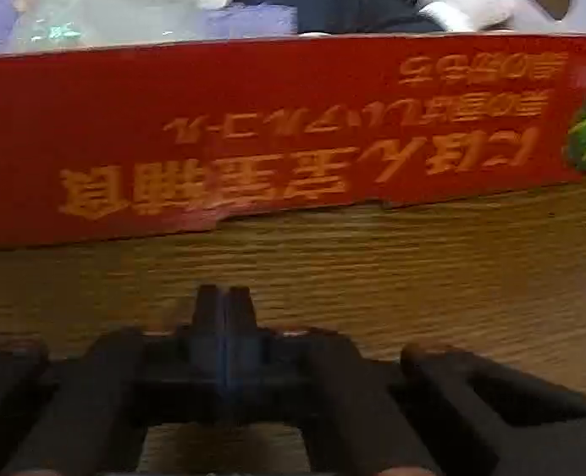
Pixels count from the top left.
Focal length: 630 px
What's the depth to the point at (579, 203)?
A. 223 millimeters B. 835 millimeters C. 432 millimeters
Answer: A
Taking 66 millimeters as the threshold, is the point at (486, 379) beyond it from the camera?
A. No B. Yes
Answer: B
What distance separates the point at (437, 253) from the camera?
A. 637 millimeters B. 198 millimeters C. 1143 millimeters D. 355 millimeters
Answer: B
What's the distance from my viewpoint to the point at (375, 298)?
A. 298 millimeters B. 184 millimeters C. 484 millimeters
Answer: B
